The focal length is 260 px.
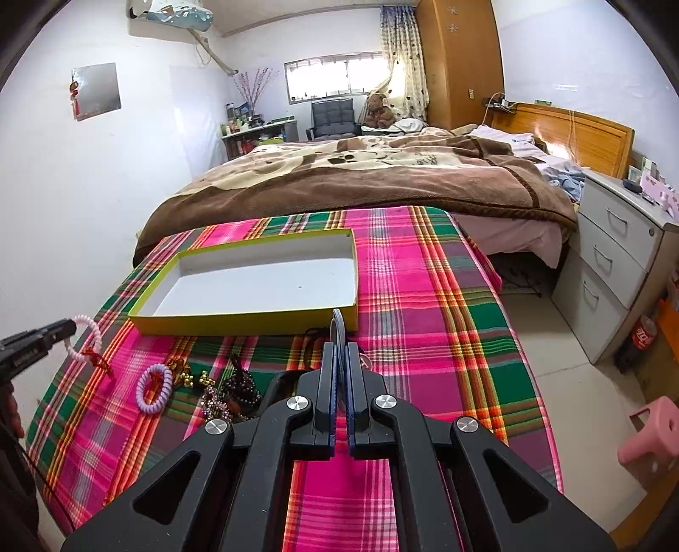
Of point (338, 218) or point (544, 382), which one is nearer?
point (338, 218)

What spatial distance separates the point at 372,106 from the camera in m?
2.24

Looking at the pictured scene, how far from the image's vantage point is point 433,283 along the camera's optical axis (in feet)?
0.92

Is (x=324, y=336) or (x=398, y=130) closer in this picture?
(x=324, y=336)

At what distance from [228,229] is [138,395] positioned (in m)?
0.36

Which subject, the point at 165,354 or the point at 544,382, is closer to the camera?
the point at 165,354

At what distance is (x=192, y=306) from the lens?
11.71 inches

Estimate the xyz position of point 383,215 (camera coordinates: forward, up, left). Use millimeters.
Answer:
(434, 118, -79)

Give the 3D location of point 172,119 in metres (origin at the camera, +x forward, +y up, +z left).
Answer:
(1.513, 1.371, 1.362)

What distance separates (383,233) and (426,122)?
2724mm

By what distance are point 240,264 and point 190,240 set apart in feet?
0.68

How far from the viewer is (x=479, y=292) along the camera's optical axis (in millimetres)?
256

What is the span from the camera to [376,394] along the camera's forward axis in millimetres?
82

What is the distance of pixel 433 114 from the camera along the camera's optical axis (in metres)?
2.10

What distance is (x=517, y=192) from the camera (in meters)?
0.67

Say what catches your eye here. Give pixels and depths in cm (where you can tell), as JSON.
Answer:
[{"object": "brown blanket", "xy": [361, 178], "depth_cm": 83.1}, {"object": "purple coil bracelet", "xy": [155, 389]}, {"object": "thin bluish-grey ring", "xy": [338, 327]}, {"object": "plaid cloth", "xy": [424, 306], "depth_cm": 25.2}, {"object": "pink stool", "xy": [654, 437]}]

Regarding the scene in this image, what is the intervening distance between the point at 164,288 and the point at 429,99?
9.442ft

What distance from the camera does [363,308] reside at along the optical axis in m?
0.26
